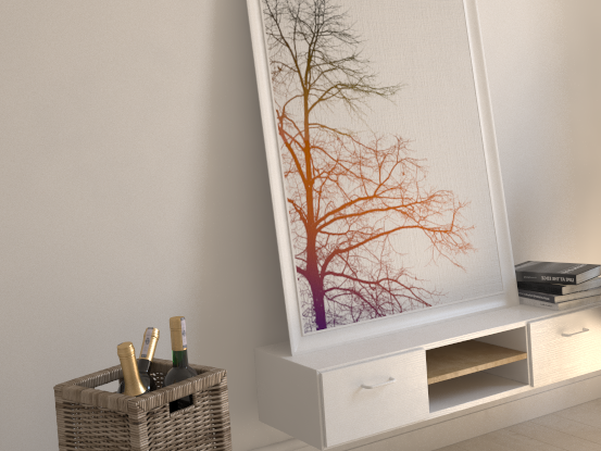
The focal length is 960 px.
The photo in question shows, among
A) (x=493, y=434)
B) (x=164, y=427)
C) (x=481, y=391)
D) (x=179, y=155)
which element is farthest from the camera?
(x=493, y=434)

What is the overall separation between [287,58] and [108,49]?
51 centimetres

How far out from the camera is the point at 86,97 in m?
2.45

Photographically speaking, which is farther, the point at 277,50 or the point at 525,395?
the point at 525,395

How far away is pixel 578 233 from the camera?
136 inches

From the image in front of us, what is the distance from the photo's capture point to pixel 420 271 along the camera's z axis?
2.90 meters

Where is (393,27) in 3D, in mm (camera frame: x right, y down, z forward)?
(285, -603, 2893)

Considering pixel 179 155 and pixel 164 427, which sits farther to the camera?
pixel 179 155

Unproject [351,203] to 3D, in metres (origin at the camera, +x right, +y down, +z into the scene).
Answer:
(0.15, -0.06, 2.78)

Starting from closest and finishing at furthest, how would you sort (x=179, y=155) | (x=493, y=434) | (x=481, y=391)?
(x=179, y=155), (x=481, y=391), (x=493, y=434)

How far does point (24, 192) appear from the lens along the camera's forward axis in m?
2.38

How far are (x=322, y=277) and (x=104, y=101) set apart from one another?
2.54ft

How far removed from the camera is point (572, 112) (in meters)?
3.40

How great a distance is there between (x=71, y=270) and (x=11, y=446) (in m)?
0.45

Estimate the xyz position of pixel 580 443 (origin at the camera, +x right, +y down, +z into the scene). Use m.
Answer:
(0.88, 0.69, 3.10)

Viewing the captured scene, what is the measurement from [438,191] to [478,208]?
0.17 meters

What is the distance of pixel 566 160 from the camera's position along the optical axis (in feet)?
11.2

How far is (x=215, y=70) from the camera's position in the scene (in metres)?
2.64

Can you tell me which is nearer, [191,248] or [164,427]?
[164,427]

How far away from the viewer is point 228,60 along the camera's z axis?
8.73ft

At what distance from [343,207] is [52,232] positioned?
83 cm

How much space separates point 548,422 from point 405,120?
3.89 feet

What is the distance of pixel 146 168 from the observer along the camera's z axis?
255 centimetres
